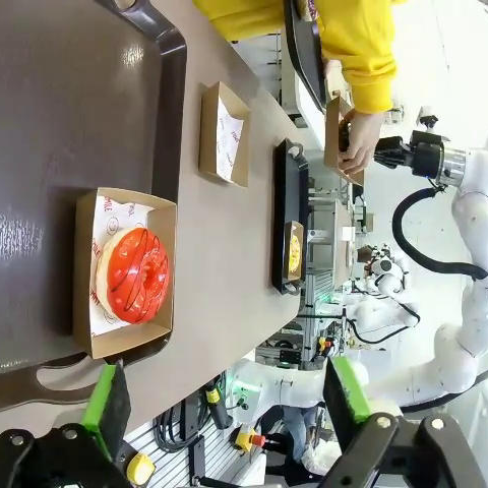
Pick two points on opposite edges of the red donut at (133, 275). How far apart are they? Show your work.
Physical span: about 8.8 cm
Edge pixels: (132, 229), (132, 322)
Span in the image = 322 - 229 = 93 px
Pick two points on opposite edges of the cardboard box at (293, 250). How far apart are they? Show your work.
Physical span: about 15.1 cm
Edge pixels: (293, 221), (293, 279)
Span in the image = 279 - 221 = 58 px
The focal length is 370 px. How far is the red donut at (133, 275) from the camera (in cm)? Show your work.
Depth = focal length * physical span / span in the image = 370 * 8.8 / 93 = 35.0 cm
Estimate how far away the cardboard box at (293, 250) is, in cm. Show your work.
Depth = focal length * physical span / span in the image = 370 * 15.1 / 58 = 96.3 cm
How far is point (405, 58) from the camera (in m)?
3.48
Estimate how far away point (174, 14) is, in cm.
43.7
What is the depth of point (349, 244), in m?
3.04
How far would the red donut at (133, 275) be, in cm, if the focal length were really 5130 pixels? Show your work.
Depth = focal length * physical span / span in the image = 5130 * 8.8 / 93 = 485.4 cm
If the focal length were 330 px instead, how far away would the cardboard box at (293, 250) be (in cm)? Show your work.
Depth = focal length * physical span / span in the image = 330 * 15.1 / 58 = 85.9 cm
